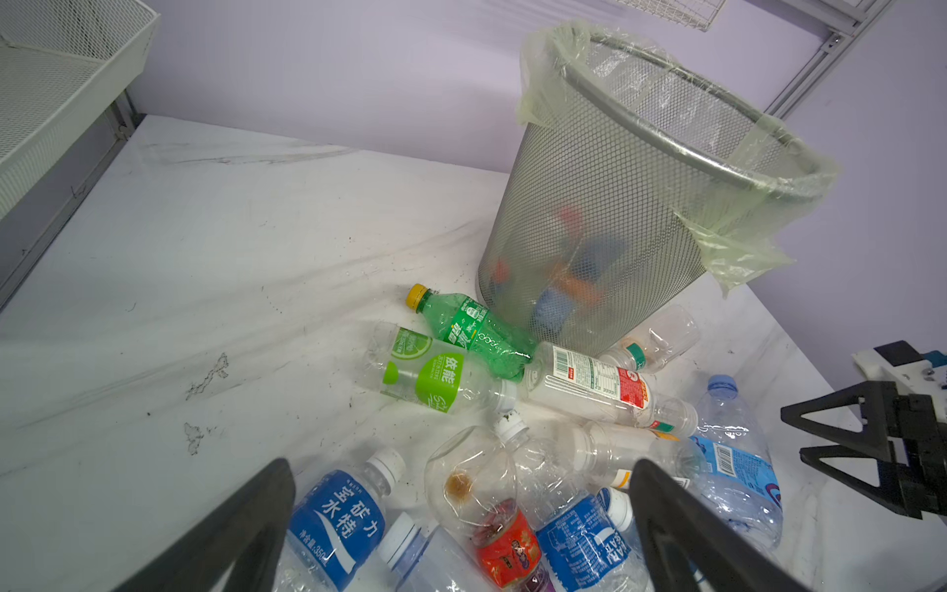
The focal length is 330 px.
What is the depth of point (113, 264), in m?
0.357
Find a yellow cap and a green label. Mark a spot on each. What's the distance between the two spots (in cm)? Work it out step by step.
Yellow cap: pixel (419, 290), depth ≈ 39.9 cm
Green label: pixel (439, 379), depth ≈ 32.3 cm
Gap in the image plane ≈ 8.5 cm
Depth gap = 39.9 - 32.3 = 7.6 cm
Total distance = √(gap in the image plane² + depth gap²) = √(8.5² + 7.6²) = 11.4 cm
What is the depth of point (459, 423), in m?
0.360
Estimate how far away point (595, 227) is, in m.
0.286
